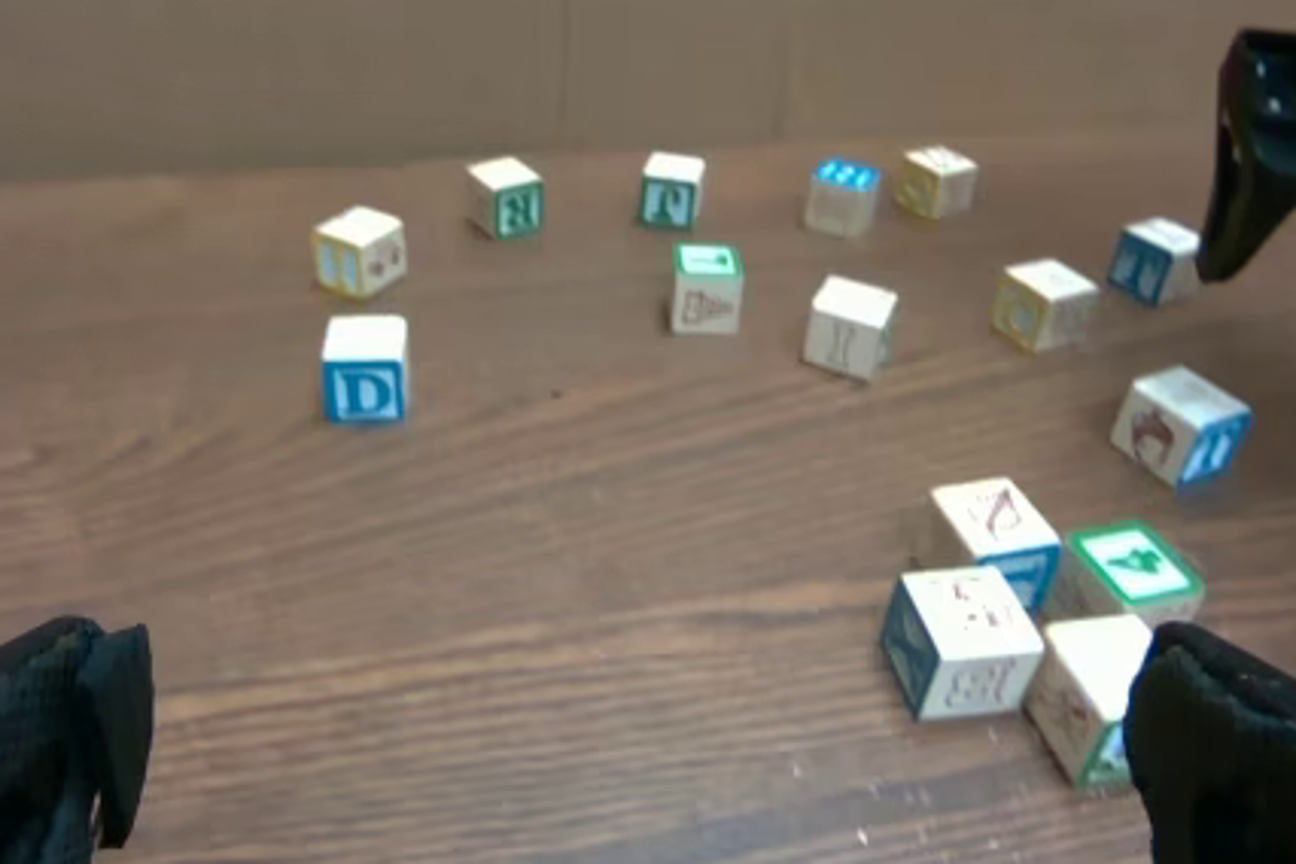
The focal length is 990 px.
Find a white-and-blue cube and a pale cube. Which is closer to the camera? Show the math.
White-and-blue cube: pixel (366, 342), depth ~ 37.8 cm
Pale cube: pixel (1096, 646), depth ~ 26.8 cm
Comparison: 26.8 < 37.8
Closer to the camera: pale cube
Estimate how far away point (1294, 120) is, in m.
0.318
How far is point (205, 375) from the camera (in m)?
0.405
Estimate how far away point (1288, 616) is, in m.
0.320
